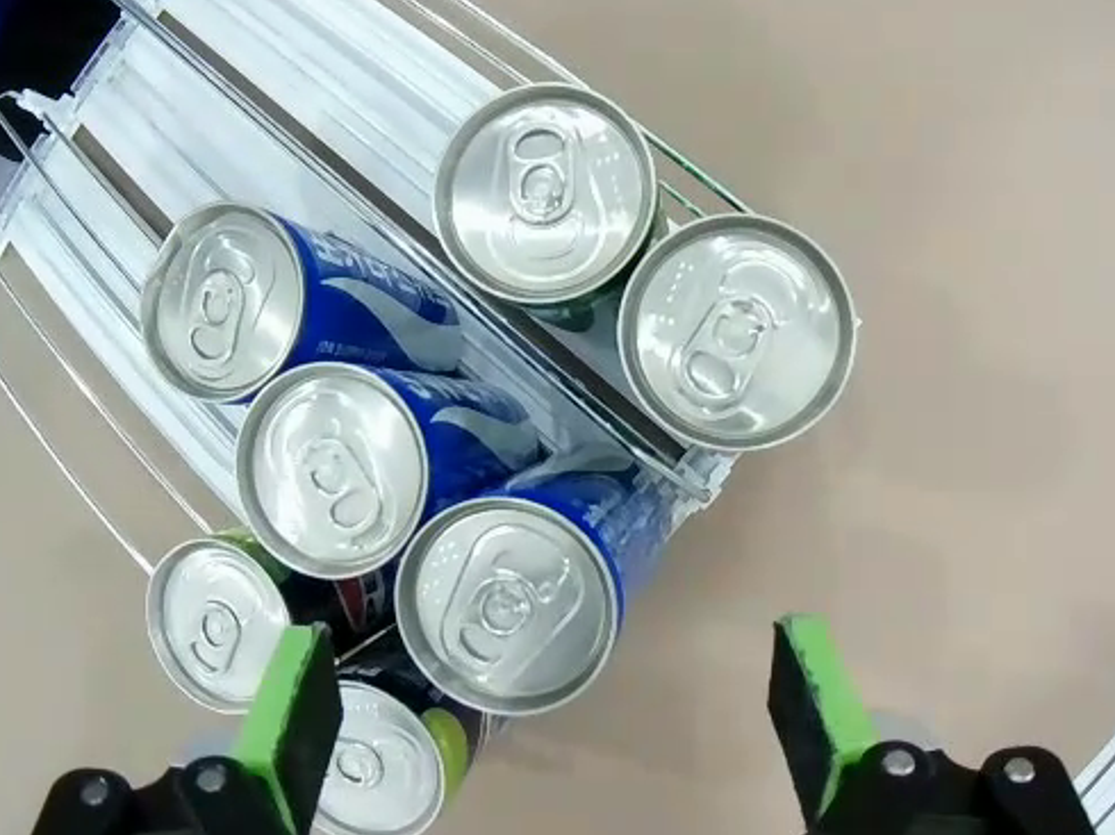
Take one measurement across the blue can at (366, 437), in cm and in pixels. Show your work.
Physical size ≈ 4.5 cm
Edge pixels: (316, 365), (424, 520)
Size in pixels = √((424 − 316)² + (520 − 365)²) = 189 px
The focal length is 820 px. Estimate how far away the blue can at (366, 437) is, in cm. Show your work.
Distance from the camera = focal length × physical size / size in pixels = 820 × 4.5 / 189 = 19.5 cm
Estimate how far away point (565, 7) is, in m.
0.33
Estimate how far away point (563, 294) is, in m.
0.18
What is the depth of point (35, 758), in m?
0.37
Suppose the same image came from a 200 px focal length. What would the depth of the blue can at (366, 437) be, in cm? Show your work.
Distance from the camera = focal length × physical size / size in pixels = 200 × 4.5 / 189 = 4.8 cm
